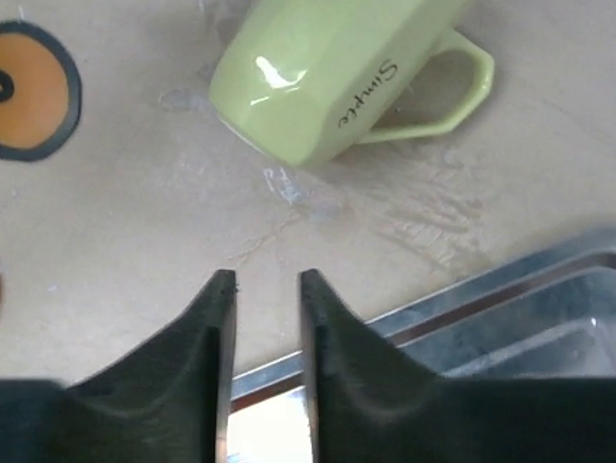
Input: Say whether the point at (443, 345) is located less than 5 in from the camera that shot this.
a: No
b: Yes
Output: a
Input: is the point at (110, 315) further away than 22 in from cam
a: Yes
b: No
Output: b
Input: How far away does the point at (44, 264) sit from the point where this was shot?
a: 27.5 in
b: 12.9 in
c: 18.8 in
d: 8.9 in
Output: b
Input: Distance of the point at (358, 155) from the lens?
a: 6.7 in
b: 11.9 in
c: 3.8 in
Output: b
Input: How far back from the lens is the point at (593, 319)?
a: 5.7 in
b: 11.3 in
Output: b
